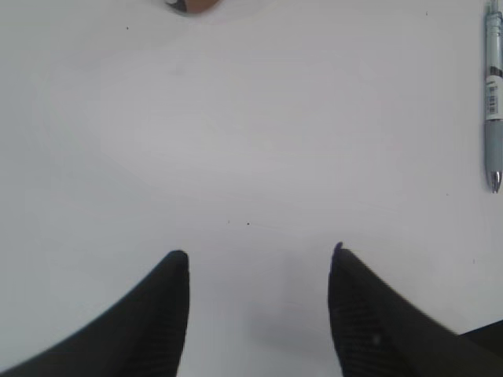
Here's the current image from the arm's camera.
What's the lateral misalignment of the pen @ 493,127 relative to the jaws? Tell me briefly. 180mm right, roughly.
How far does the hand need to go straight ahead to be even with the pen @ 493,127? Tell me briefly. Still 190mm.
